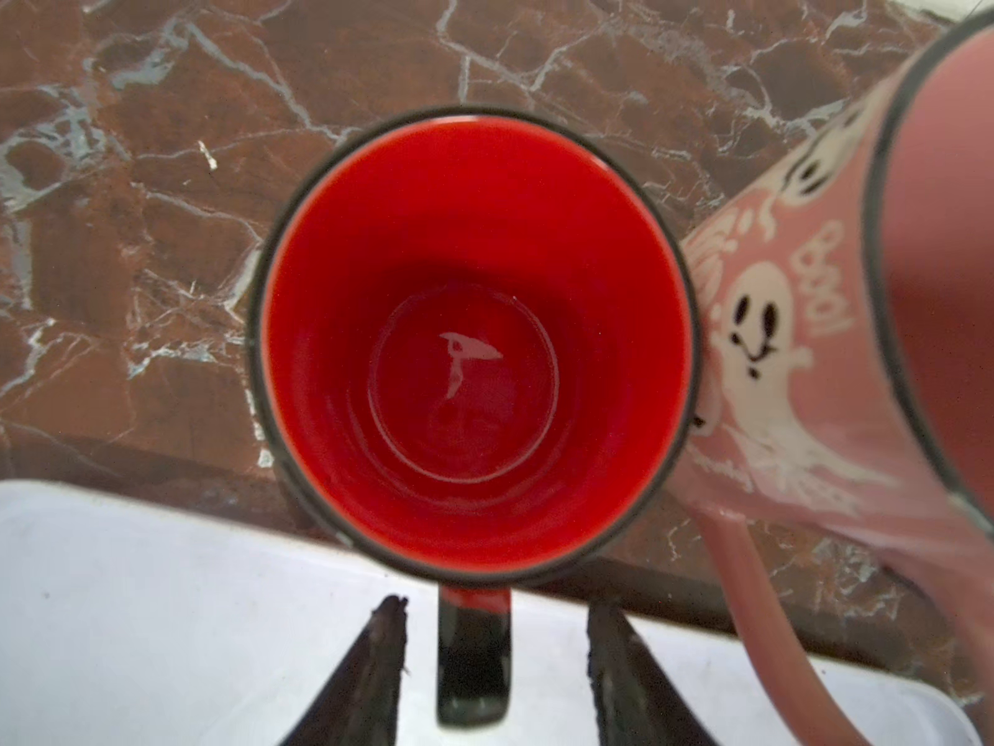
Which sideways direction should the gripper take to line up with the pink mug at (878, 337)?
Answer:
Right.
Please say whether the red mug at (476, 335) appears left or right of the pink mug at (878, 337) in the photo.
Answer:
Left.
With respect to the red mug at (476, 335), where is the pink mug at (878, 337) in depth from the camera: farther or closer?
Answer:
Closer.
